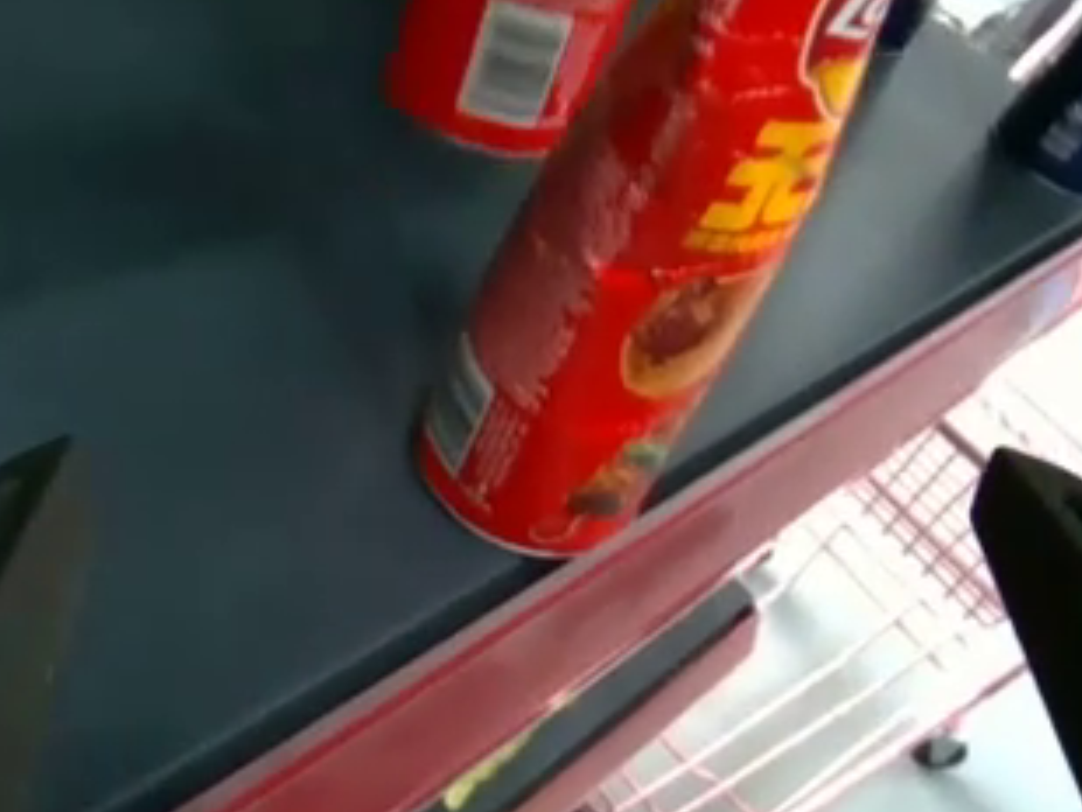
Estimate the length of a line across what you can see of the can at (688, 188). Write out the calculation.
Physical size ≈ 5.3 cm
Edges: (574, 126), (789, 244)
Apparent size = √((789 - 574)² + (244 - 126)²) = 245 px
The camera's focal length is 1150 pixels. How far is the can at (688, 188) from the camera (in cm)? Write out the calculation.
Depth = focal length · physical size / apparent size = 1150 · 5.3 / 245 = 24.9 cm
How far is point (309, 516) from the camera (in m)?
0.287
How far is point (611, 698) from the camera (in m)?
0.830
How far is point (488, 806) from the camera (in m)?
0.735
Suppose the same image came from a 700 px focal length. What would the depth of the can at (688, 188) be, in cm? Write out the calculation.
Depth = focal length · physical size / apparent size = 700 · 5.3 / 245 = 15.1 cm
